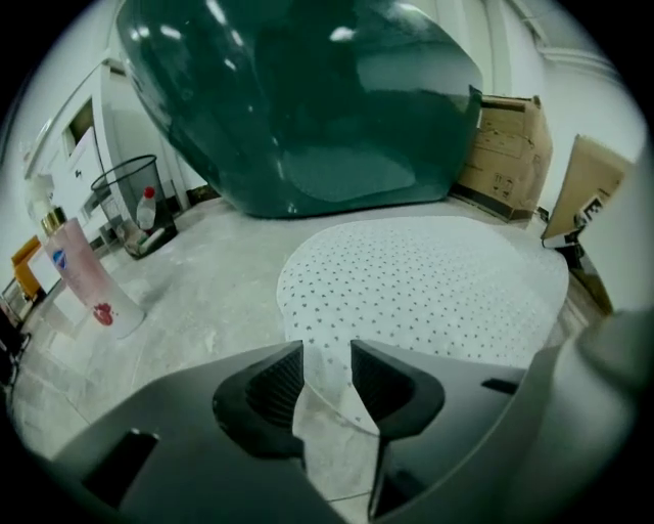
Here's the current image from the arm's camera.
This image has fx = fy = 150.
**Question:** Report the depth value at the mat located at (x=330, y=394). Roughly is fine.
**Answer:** About 11 centimeters

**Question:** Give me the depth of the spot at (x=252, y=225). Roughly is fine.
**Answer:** About 38 centimeters

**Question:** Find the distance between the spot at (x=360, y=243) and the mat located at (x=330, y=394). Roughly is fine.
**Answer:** About 25 centimeters

